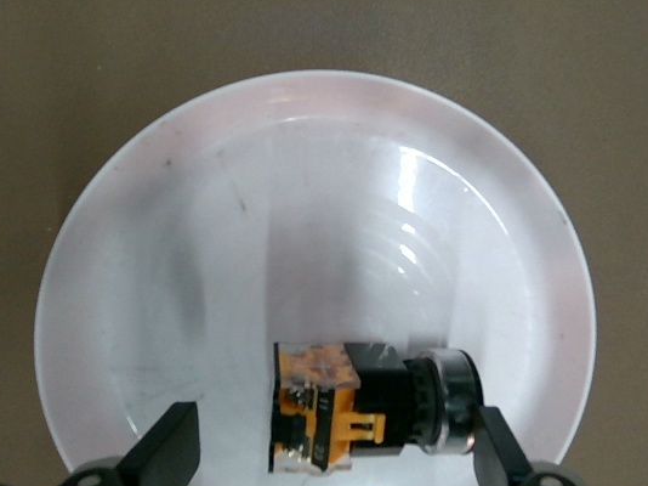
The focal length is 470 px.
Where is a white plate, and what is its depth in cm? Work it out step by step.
Position in the image: (297, 207)
Edges: (37, 304), (592, 302)
Span in the image = √((592 - 37)² + (304 - 302)²) = 555 px
True span ≈ 18.0 cm
Depth = focal length · true span / span in the image = 470 · 18.0 / 555 = 15.2 cm
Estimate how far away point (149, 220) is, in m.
0.157
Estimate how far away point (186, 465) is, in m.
0.140
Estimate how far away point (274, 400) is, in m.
0.139
